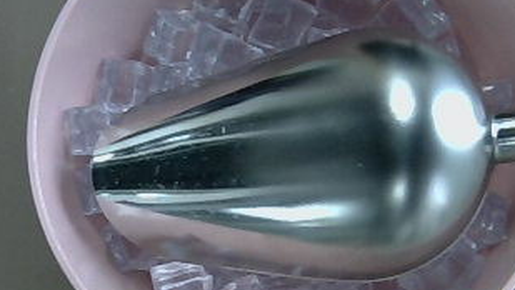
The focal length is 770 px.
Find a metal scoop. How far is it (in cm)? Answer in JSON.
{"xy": [335, 160], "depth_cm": 27.6}
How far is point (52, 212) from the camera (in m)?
0.293
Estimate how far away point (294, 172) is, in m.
0.280
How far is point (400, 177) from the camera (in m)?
0.271
